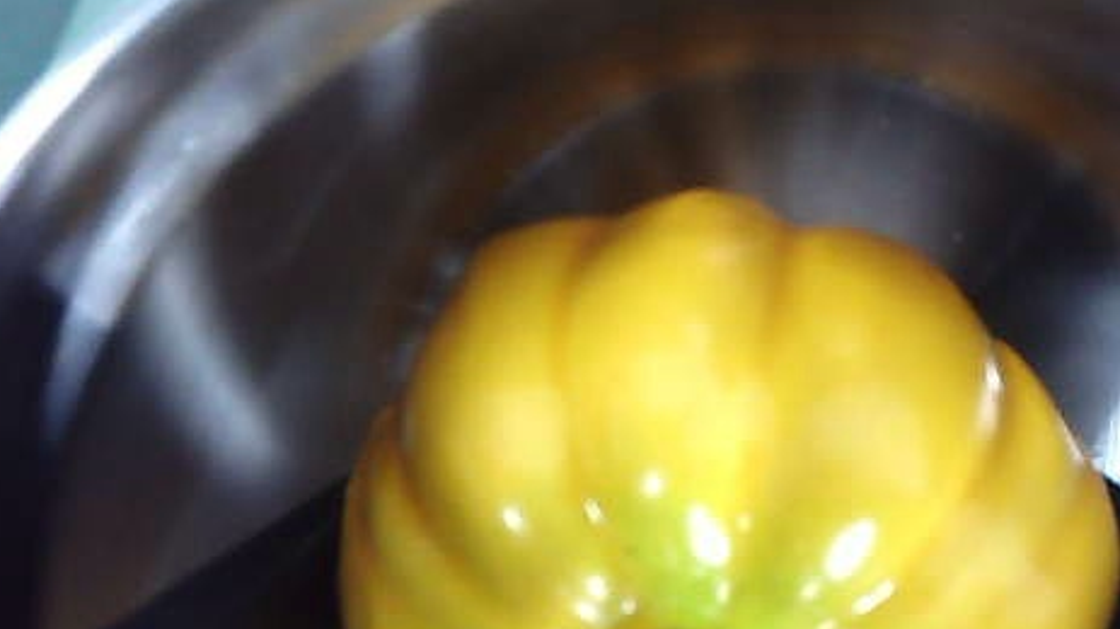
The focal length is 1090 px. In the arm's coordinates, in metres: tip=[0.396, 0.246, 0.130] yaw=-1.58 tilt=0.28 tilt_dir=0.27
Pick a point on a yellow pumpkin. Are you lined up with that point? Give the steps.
Yellow pumpkin: pixel (722, 441)
Spot straight below the gripper: (724, 505)
Error right in the image: about 0.002 m
Error up in the image: about 0.019 m
Image right, in the arm's axes = (cos(yaw), sin(yaw)) = (cos(-1.58), sin(-1.58)) = (-0.009, -1.000)
Image up, in the arm's axes = (-sin(yaw), cos(yaw)) = (1.000, -0.009)
Move = error right * image right + error up * image up = 0.002 * (-0.009, -1.000) + 0.019 * (1.000, -0.009) = (0.019, -0.002) m
Target = tip + move = (0.396, 0.246) + (0.019, -0.002) = (0.415, 0.244) m
Distance to move = sqrt(0.019^2 + (-0.002)^2) = 0.019 m
Lined up (within 0.02 m)? 0.019 < 0.02, so yes
